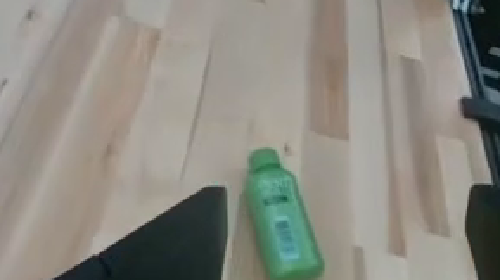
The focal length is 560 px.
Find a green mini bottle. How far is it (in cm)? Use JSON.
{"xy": [291, 258], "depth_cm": 36.9}
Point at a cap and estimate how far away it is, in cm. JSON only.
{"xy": [263, 156], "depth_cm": 41.7}
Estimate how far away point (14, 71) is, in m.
0.41
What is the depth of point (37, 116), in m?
0.40
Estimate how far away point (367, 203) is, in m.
0.45
